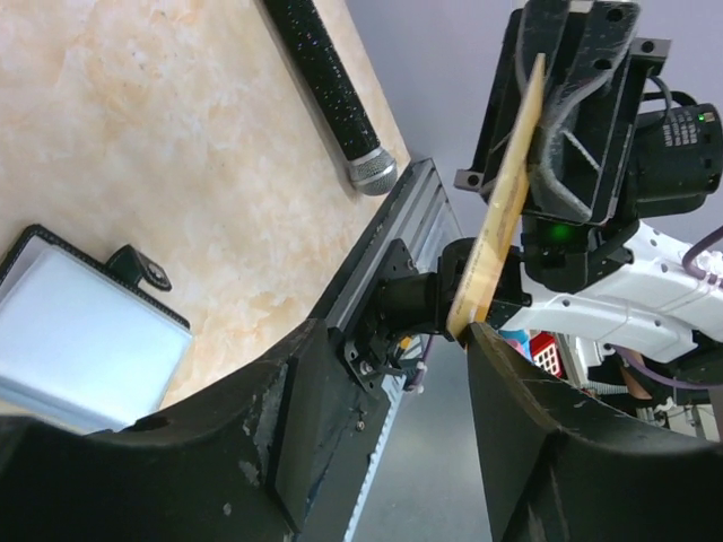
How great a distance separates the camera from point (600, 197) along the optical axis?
8.60 inches

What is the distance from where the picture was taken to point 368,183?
0.509 metres

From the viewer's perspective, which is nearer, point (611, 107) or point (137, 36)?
point (611, 107)

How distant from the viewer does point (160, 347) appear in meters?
0.280

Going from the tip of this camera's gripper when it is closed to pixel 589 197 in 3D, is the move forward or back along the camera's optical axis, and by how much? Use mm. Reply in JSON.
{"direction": "forward", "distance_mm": 66}

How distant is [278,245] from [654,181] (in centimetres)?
27.8

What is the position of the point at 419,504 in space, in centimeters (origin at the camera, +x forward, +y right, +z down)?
(52.4, 6.4, 25.3)

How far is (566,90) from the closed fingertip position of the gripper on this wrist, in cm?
11.9

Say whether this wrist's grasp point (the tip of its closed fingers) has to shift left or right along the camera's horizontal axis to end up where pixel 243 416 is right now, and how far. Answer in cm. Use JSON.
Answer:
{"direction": "left", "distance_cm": 2.8}

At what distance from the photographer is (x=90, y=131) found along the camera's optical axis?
0.286 meters

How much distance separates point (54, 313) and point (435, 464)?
461mm

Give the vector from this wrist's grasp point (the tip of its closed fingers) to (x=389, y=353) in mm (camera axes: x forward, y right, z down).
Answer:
(355, 19, 66)

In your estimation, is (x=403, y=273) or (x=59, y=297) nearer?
(x=59, y=297)

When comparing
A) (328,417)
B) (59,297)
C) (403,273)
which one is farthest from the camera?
(403,273)

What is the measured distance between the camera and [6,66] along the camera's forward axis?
25.4cm

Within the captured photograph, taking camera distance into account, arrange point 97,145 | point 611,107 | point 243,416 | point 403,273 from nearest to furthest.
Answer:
1. point 243,416
2. point 611,107
3. point 97,145
4. point 403,273

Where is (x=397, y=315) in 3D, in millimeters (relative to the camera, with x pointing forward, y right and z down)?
(491, 37, 45)

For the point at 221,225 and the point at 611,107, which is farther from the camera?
the point at 221,225

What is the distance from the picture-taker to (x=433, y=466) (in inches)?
22.26

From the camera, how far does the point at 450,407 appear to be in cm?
64.0

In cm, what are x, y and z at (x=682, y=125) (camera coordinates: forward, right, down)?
(27.5, 19.0, -8.6)

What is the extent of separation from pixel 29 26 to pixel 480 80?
20.94 inches

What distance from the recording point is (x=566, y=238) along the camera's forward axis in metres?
0.328

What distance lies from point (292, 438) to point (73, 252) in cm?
21.0

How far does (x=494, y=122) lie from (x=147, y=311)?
21.1cm

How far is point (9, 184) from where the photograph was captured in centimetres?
24.5

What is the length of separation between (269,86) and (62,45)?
0.182m
